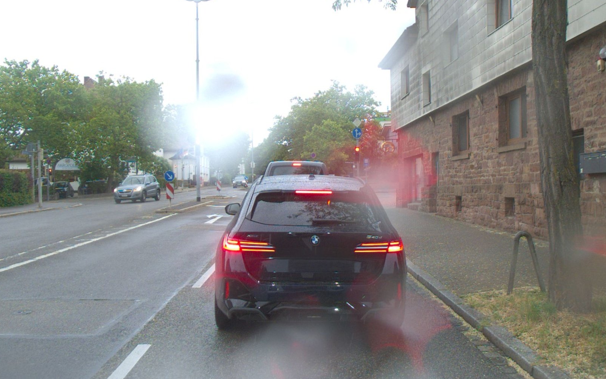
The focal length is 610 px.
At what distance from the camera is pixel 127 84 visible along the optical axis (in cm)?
5621

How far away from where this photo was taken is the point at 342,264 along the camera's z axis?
5.29 metres

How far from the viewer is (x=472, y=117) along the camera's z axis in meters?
17.2

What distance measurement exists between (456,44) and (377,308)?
15.2m

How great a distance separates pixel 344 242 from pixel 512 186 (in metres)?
9.91

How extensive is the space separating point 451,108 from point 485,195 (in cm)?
417

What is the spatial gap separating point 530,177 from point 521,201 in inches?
23.3

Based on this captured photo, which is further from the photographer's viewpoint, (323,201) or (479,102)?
(479,102)

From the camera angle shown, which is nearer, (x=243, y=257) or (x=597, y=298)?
(x=243, y=257)

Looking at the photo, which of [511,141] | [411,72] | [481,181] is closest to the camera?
[511,141]

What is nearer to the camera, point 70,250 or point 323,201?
point 323,201

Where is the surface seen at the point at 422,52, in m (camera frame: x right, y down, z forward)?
(4.24, -4.61, 21.31)

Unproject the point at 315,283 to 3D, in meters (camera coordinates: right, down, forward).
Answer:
(0.11, 0.77, 5.26)

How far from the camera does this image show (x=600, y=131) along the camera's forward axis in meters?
10.5

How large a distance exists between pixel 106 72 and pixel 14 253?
47523 millimetres

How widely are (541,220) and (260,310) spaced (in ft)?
29.8

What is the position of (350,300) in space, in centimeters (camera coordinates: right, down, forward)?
(41, 91, 527)

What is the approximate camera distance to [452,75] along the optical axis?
18117 millimetres

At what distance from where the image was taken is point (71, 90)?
56.1 m

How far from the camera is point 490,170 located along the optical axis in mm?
15849

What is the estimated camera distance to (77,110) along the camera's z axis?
2194 inches

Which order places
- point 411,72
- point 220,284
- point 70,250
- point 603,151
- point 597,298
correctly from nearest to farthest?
point 220,284, point 597,298, point 603,151, point 70,250, point 411,72

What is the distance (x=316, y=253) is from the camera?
17.3ft
